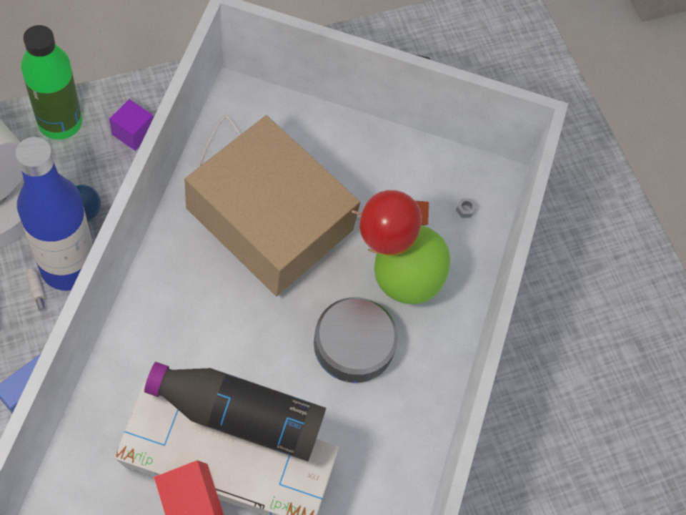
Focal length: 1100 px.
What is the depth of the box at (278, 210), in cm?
114.5
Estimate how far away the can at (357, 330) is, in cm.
113.9
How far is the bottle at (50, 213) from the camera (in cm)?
101.3
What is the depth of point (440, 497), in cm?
103.8
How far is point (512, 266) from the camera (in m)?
1.077
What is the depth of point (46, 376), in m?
0.989
